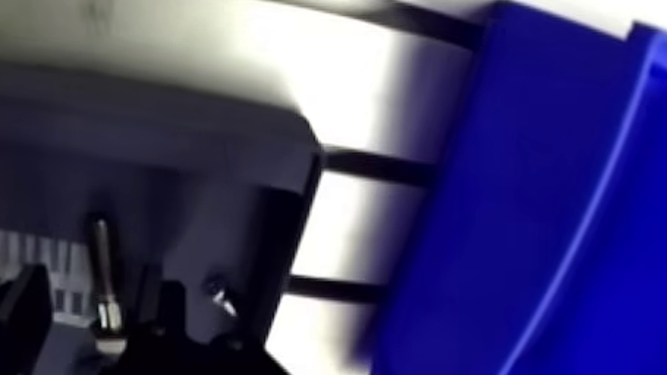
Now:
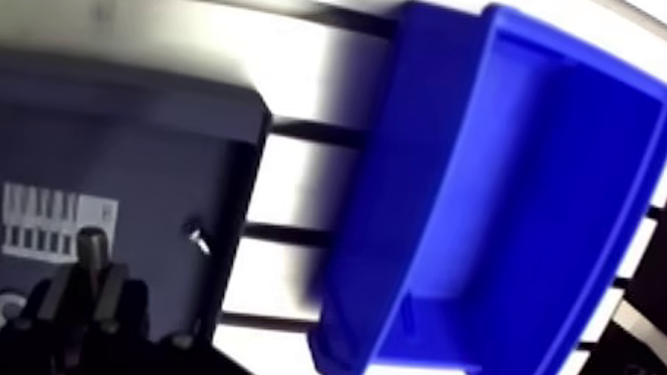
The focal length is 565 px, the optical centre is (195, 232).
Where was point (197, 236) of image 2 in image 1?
[222, 298]
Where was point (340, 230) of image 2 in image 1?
[396, 284]
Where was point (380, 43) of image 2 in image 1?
[459, 53]
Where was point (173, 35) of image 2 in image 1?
[190, 39]
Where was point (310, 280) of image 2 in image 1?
[355, 341]
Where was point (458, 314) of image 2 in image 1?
[522, 374]
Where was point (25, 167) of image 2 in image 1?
[3, 209]
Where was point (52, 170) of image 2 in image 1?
[35, 214]
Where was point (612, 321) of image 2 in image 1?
hidden
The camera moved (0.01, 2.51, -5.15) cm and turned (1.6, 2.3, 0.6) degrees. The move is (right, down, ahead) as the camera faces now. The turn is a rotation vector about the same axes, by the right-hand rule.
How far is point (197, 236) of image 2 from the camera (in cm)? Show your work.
In image 1: (222, 298)
Lens distortion: small
Corrected for the turn = (222, 298) rotated by (-1.6, -2.3, -0.6) degrees = (200, 314)
Disparity in y = 314 - 236 = 78 px
Pixels from centre = 314 - 232 = 82 px
Depth = (focal length * move down - pixels from centre * move ahead) / disparity = (565 * 2.51 - 82 * (-5.15)) / 78 = (1418.15 - (-422.3)) / 78 = 1840.45 / 78 = 23.6 cm
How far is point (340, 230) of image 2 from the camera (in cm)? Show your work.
In image 1: (396, 284)
Lens distortion: too large to triangulate
Estimated depth ≈ 24.7 cm
